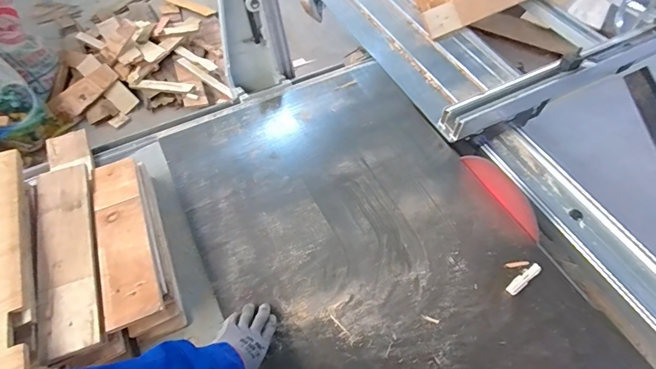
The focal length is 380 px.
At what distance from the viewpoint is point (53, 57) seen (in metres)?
1.958

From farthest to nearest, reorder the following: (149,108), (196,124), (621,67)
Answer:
(149,108) > (621,67) > (196,124)

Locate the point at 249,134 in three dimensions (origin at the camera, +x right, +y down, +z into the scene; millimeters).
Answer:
(-205, -131, 989)

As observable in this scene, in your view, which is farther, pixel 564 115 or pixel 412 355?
pixel 564 115

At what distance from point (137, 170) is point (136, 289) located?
10.74 inches

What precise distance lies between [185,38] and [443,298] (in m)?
2.119

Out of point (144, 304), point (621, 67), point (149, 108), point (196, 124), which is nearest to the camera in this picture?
point (144, 304)

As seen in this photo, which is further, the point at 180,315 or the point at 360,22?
the point at 360,22

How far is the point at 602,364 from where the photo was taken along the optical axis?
0.690 metres

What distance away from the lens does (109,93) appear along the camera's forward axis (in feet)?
6.490

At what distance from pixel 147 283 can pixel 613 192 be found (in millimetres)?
2302

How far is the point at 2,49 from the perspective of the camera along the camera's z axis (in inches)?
71.30

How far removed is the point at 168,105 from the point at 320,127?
135.2cm

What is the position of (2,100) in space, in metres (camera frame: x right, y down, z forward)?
(-1.434, -0.369, 1.677)

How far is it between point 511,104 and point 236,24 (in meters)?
0.791

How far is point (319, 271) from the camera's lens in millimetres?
781

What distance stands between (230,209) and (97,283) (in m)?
0.291

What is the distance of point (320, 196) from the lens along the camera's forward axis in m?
0.878

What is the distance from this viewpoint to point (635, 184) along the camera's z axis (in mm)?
1980

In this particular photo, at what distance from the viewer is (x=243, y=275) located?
77.4cm

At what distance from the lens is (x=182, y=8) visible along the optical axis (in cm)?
238.7

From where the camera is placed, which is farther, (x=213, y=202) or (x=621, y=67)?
(x=621, y=67)

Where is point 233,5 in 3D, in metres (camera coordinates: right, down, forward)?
(-0.264, -0.501, 1.063)
